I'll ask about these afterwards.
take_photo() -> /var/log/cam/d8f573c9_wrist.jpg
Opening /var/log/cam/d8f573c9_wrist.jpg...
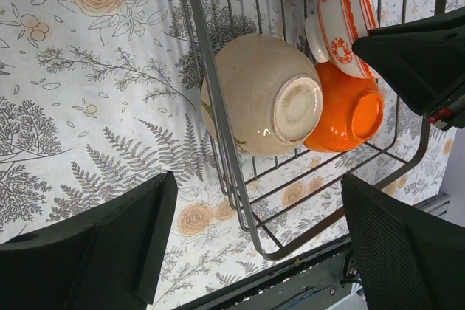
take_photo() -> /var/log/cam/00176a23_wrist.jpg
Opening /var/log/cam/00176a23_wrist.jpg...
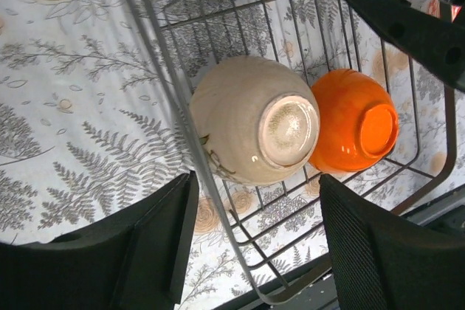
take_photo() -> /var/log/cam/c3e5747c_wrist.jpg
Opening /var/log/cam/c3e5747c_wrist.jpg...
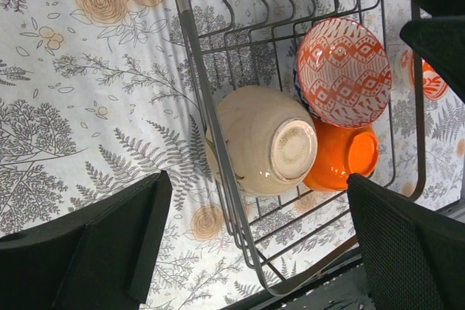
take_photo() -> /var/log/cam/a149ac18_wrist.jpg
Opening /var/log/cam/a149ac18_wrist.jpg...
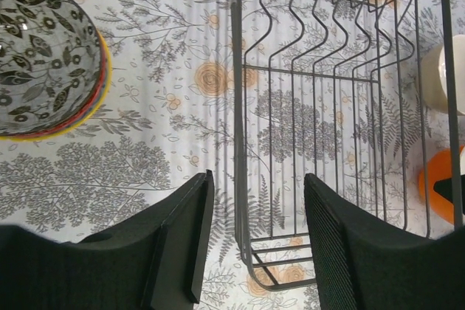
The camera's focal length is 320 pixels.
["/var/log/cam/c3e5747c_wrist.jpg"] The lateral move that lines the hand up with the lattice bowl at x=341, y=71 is 8 centimetres to the right.
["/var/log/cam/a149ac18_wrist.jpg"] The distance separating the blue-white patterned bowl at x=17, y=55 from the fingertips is 24 centimetres.
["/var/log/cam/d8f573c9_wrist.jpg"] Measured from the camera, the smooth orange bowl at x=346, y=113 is 33 centimetres away.
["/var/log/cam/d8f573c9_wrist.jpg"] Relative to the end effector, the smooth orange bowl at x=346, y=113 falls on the right.
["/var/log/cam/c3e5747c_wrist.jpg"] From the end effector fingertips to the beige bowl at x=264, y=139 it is 13 centimetres.
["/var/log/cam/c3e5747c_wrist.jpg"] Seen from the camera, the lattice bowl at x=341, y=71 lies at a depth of 32 centimetres.
